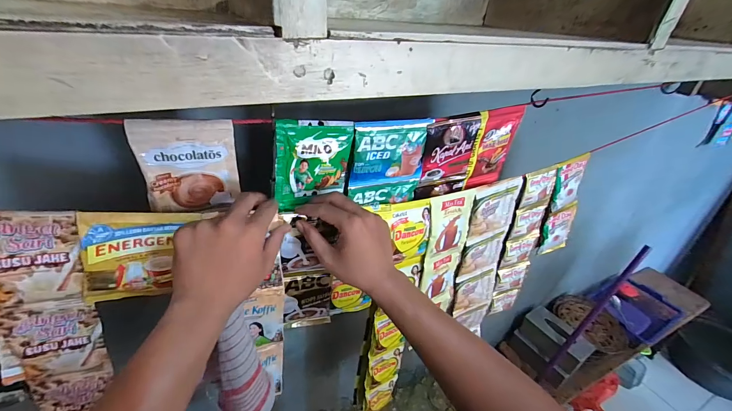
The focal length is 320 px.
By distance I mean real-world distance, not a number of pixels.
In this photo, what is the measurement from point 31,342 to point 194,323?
21.3cm

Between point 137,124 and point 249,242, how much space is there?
156mm

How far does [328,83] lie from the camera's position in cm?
20.9

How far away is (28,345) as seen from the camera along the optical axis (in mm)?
333

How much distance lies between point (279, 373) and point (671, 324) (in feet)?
5.250

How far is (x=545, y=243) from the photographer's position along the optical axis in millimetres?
715

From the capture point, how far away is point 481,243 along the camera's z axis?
62.0 centimetres

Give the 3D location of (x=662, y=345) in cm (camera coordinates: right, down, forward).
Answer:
(166.8, 79.1, 177.7)

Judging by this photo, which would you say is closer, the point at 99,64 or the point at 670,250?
the point at 99,64

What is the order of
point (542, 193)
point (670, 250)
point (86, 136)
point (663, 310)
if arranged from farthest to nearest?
1. point (670, 250)
2. point (663, 310)
3. point (542, 193)
4. point (86, 136)

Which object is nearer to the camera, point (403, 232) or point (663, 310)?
point (403, 232)

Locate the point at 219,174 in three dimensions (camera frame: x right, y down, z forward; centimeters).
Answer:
(-16.7, -3.5, 36.0)

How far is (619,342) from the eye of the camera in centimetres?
123.8

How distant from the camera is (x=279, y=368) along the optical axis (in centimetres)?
47.4

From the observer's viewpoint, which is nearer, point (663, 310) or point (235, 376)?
point (235, 376)

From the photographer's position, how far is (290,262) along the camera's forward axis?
16.90 inches

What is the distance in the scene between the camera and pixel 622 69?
34.7 cm

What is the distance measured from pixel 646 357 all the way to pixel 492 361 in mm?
2103

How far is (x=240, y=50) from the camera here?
0.179 meters

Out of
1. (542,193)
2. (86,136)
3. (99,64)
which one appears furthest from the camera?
(542,193)

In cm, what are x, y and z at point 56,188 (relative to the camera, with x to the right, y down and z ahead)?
(-41.3, -2.3, 42.2)

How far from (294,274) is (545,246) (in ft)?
1.893

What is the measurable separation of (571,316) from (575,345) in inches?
8.34
